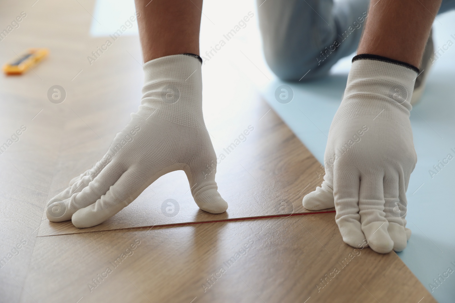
1. Looking at this photo, what's the depth of the white work glove near [370, 156]?
[1] 520 millimeters
[2] 286 millimeters
1
2. Ignore everything else; how wide is the white work glove near [370, 156]?
[1] 28 millimeters
[2] 51 millimeters
[3] 96 millimeters
3
